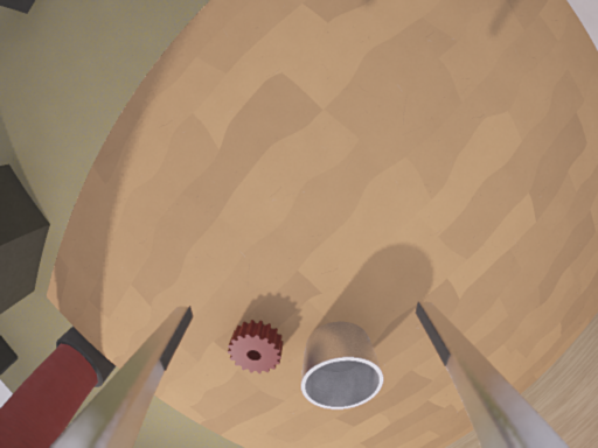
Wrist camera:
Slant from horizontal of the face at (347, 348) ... 89°
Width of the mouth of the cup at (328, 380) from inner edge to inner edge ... 62 mm
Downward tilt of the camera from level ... 74°
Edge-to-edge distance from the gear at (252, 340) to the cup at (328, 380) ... 20 mm
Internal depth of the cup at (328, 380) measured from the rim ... 45 mm
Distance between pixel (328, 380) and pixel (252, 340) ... 87 mm
